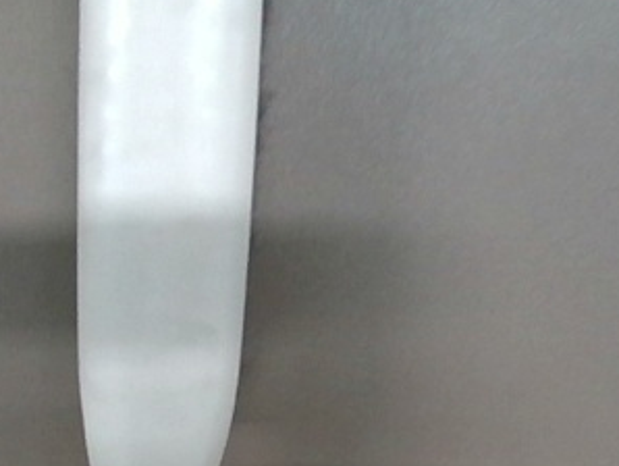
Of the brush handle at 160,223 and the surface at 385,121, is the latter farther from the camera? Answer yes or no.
yes
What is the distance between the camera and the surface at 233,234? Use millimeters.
185 mm
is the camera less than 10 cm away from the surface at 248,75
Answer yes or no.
no
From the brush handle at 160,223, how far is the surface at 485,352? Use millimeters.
101 mm
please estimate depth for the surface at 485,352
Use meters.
0.224 m
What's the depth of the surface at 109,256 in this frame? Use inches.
7.0 in
